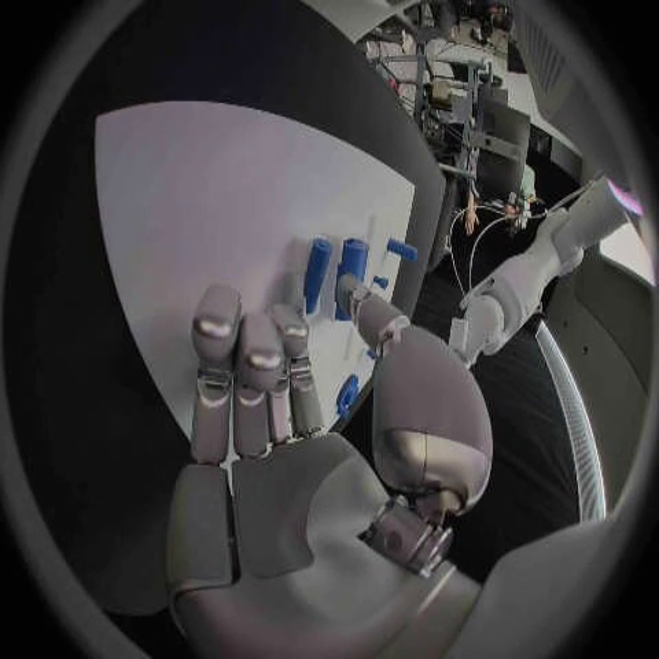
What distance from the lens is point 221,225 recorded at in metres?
0.085

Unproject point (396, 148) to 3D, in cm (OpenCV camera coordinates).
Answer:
(9.4, -18.9, 18.7)

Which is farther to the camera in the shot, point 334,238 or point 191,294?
point 334,238

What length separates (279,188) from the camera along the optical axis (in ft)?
0.336

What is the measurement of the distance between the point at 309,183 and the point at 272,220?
0.123 ft

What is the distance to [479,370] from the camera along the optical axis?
1.185 metres

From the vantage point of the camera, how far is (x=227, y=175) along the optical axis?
7.6 cm

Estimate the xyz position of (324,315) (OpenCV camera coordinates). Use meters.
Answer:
(0.000, -0.012, 0.194)

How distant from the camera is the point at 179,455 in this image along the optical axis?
0.344 ft

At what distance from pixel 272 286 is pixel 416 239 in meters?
0.395

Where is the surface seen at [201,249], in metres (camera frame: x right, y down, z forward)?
(-0.065, -0.034, 0.081)

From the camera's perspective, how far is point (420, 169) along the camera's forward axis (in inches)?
10.76

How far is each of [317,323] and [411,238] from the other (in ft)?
0.952

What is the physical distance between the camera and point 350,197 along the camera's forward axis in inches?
6.13

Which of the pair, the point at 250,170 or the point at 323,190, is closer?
the point at 250,170

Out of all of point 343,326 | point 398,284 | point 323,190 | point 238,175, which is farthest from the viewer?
point 398,284

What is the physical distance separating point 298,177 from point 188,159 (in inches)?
2.80

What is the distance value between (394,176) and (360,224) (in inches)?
3.73

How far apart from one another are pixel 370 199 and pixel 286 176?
113 mm

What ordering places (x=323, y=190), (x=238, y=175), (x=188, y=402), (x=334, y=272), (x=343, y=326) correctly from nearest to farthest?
1. (x=238, y=175)
2. (x=188, y=402)
3. (x=323, y=190)
4. (x=334, y=272)
5. (x=343, y=326)

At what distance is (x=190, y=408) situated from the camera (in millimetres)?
104

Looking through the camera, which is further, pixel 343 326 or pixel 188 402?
pixel 343 326

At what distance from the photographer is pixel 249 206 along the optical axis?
0.304ft
